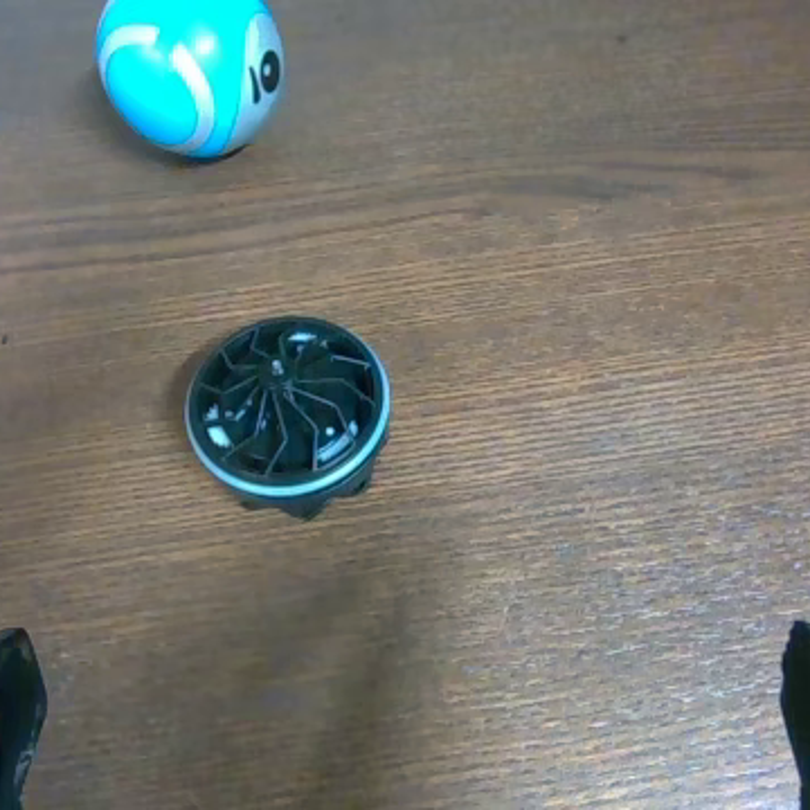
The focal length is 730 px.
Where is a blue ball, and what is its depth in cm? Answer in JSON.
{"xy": [185, 52], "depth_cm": 21.8}
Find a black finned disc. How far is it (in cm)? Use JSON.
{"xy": [286, 417], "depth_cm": 18.4}
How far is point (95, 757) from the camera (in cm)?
16.7
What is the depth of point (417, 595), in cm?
18.5
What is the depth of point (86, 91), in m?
0.285
